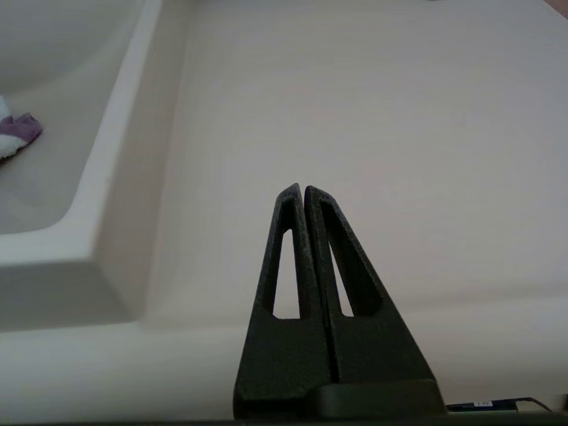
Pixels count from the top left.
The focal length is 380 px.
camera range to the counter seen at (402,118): 28 cm
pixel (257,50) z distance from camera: 35 cm
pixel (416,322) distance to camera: 18 cm
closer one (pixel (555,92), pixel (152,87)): Pixel (152,87)
